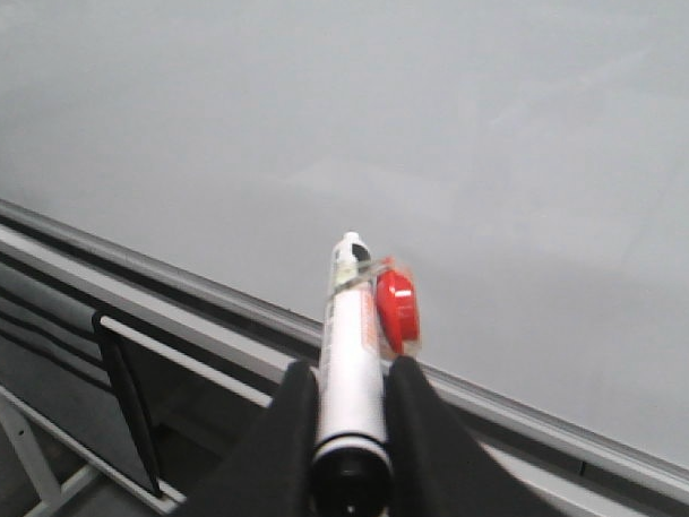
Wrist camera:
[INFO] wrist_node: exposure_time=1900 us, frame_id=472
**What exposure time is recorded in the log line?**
The recorded exposure time is 1900 us.

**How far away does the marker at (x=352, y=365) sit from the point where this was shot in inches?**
~4.6 inches

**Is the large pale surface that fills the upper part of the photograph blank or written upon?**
Blank

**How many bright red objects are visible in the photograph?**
There is one bright red object visible.

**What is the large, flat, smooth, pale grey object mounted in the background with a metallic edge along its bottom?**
A whiteboard

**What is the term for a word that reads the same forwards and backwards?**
A word that reads the same forwards and backwards is called a palindrome.

